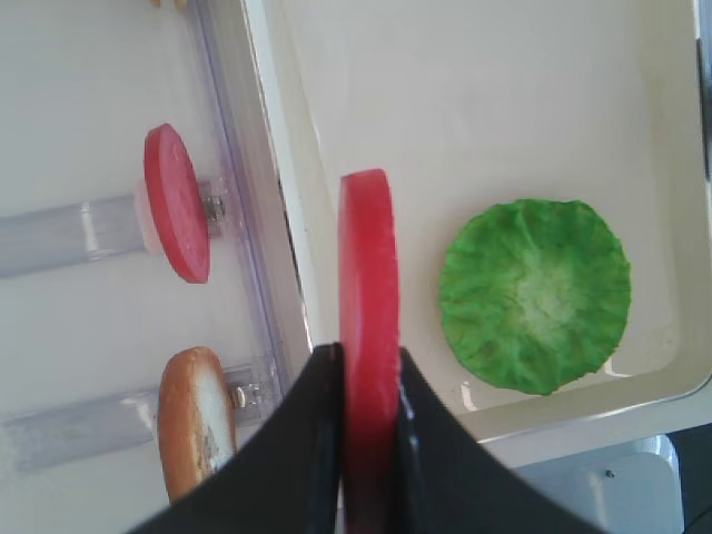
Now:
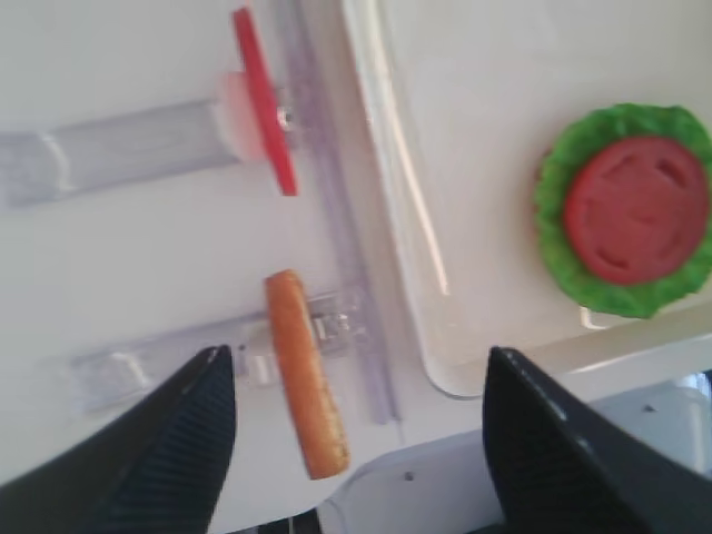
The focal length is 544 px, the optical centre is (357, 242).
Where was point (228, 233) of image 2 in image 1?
[158, 307]
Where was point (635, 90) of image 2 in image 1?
[539, 183]
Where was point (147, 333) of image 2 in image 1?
[81, 397]
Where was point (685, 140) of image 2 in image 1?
[581, 231]
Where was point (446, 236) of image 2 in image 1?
hidden
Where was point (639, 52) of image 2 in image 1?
[540, 149]
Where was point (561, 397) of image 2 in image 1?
on the gripper
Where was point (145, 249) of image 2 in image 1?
[82, 321]
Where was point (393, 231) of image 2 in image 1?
[311, 308]
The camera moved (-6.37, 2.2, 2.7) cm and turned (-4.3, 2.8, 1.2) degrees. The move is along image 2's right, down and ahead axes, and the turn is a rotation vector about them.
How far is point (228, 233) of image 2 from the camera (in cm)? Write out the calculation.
Match in image 1: (158, 307)
Lens distortion: small
Corrected for the turn = (158, 307) rotated by (4.3, -2.8, -1.2) degrees = (130, 271)
Shift in x = 130 - 228 = -98 px
Pixels from centre = 130 - 357 = -227 px
Depth = (focal length · move right - pixels from centre · move ahead) / shift = (544 · (-6.37) - (-227) · 2.7) / (-98) = (-3465.28 - (-612.9)) / (-98) = -2852.38 / (-98) = 29.1 cm
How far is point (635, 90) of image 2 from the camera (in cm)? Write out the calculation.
Match in image 1: (539, 183)
Lens distortion: small
Corrected for the turn = (539, 183) rotated by (4.3, -2.8, -1.2) degrees = (510, 139)
Shift in x = 510 - 635 = -125 px
Pixels from centre = 510 - 357 = 153 px
Depth = (focal length · move right - pixels from centre · move ahead) / shift = (544 · (-6.37) - 153 · 2.7) / (-125) = (-3465.28 - 413.1) / (-125) = -3878.38 / (-125) = 31.0 cm
